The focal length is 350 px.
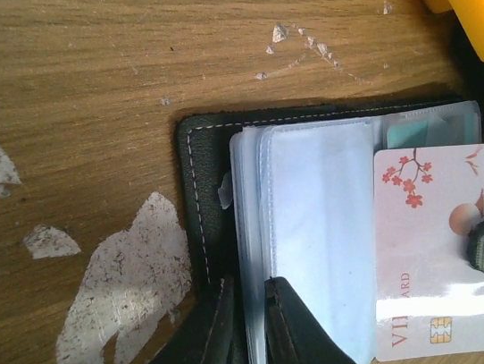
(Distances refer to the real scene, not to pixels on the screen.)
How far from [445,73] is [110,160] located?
0.164 metres

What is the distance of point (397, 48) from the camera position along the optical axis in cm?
14.3

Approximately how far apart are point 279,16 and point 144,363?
105mm

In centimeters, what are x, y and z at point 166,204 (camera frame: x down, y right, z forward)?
(0.6, -1.9, 9.0)

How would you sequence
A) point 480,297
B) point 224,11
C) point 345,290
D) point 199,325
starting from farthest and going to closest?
point 480,297 > point 345,290 > point 224,11 > point 199,325

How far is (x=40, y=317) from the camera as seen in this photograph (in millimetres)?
75

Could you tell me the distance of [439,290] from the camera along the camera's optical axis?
134mm

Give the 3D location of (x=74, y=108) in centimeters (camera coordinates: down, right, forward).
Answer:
(-1.6, -3.6, 7.6)

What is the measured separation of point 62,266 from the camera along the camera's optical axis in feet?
0.252

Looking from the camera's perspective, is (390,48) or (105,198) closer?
(105,198)

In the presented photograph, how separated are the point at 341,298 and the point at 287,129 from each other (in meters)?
0.060

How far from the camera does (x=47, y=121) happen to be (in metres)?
0.073

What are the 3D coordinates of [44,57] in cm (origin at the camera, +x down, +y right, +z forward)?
(-2.6, -4.1, 7.2)

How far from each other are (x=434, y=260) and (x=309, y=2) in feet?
0.340

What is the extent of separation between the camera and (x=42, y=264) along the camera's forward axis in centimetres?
7.5

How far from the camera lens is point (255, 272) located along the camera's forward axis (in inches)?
3.73

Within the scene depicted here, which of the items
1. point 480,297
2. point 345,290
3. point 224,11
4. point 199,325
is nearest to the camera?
point 199,325

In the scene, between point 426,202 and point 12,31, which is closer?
point 12,31

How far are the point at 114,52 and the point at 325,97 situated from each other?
71 mm

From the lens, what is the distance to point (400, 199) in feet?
0.410

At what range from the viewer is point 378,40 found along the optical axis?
5.31 inches

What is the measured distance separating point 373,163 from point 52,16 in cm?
10.3

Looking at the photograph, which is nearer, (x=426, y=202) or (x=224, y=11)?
(x=224, y=11)
